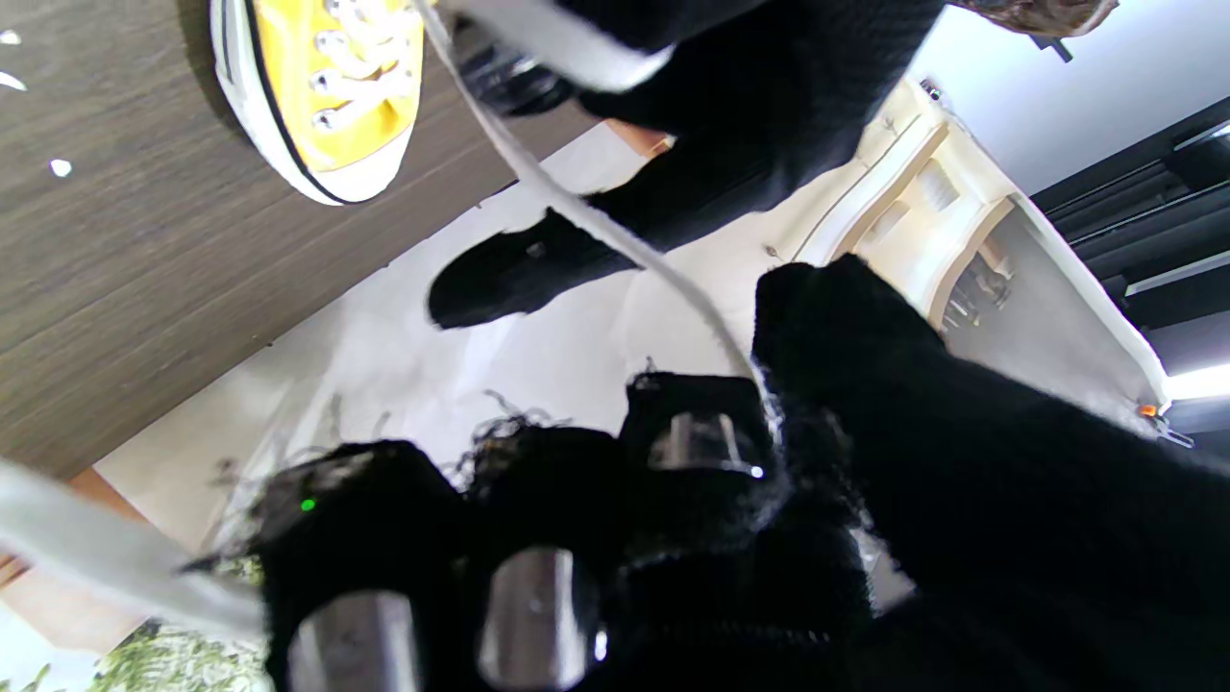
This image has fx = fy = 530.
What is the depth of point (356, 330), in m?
0.469
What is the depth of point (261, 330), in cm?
40.3
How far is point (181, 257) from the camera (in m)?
0.270
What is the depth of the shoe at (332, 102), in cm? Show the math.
Physical size ≈ 7.5 cm
Endpoints: (230, 102), (418, 102)
Size in the image = 418 - 230 = 188 px
Distance from the camera = focal length × physical size / size in the image = 530 × 7.5 / 188 = 21.1 cm
